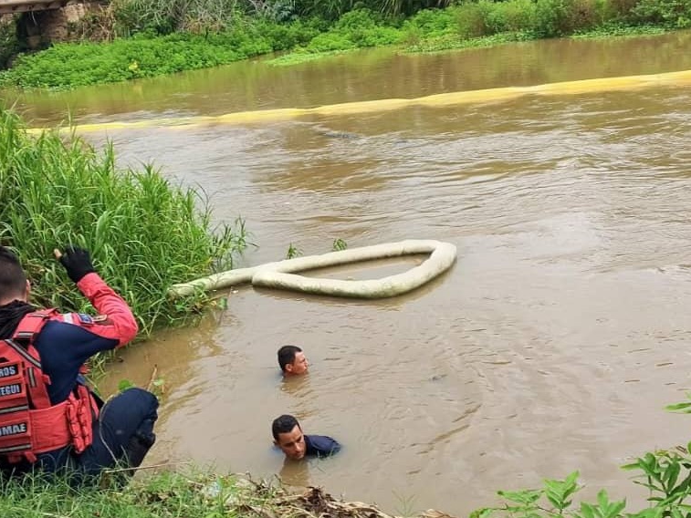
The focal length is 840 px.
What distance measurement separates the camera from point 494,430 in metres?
4.02

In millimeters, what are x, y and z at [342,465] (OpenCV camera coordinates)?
(-13, 964, 3904)

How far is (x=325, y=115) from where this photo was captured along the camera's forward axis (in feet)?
41.9

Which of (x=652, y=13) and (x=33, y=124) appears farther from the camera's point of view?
(x=652, y=13)

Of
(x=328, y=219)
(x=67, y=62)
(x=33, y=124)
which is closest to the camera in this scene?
(x=328, y=219)

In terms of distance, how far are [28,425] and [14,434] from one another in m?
0.06

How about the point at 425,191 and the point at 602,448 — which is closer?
the point at 602,448

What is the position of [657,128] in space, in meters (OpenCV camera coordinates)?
(3.48, -1.46, 9.46)

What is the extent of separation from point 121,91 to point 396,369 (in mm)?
15539

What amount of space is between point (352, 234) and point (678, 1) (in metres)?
13.3

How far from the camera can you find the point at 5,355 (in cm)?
260

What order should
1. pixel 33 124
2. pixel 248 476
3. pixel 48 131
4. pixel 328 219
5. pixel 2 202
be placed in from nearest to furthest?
1. pixel 248 476
2. pixel 2 202
3. pixel 48 131
4. pixel 328 219
5. pixel 33 124

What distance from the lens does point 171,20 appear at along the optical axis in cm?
2359

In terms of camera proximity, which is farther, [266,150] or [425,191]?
[266,150]

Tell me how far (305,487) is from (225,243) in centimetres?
314

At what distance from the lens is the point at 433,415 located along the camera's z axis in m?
4.23

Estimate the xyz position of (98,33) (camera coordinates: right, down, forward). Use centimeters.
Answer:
(-699, -638, 2343)

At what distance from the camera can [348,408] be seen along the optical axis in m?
4.43

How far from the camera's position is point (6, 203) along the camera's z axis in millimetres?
5362

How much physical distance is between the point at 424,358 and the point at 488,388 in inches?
21.5

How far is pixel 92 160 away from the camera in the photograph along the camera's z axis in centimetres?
624

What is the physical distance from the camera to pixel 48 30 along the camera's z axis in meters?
23.2

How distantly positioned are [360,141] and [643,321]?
20.4 ft
